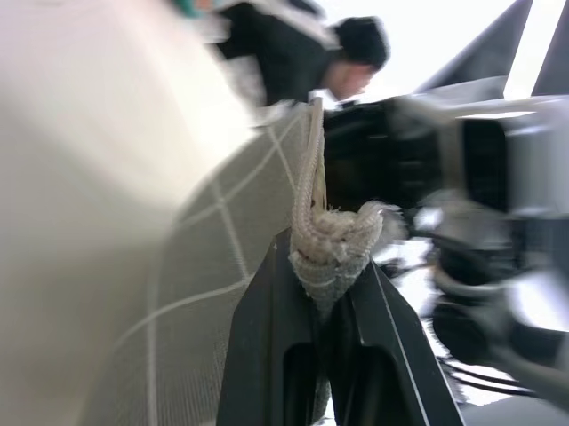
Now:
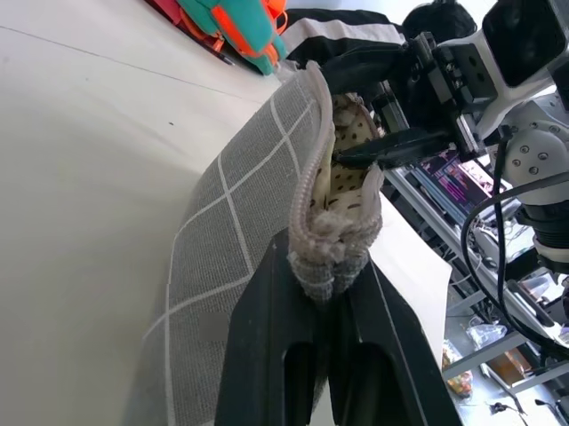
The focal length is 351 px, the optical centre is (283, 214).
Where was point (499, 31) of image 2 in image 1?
moved
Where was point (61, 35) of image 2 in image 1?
out of view
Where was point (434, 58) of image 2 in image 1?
moved
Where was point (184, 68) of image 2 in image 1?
out of view
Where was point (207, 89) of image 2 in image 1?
out of view
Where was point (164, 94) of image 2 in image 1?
out of view
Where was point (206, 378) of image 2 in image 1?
on the gripper
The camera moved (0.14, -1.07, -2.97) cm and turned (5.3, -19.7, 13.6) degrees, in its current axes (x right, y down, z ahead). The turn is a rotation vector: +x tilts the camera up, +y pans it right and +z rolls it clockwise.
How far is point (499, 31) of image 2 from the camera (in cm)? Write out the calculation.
In image 1: it moved, so can't triangulate
Depth ≈ 18.2 cm
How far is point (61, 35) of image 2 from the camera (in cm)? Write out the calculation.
In image 1: out of view, so can't triangulate
Depth ≈ 27.5 cm
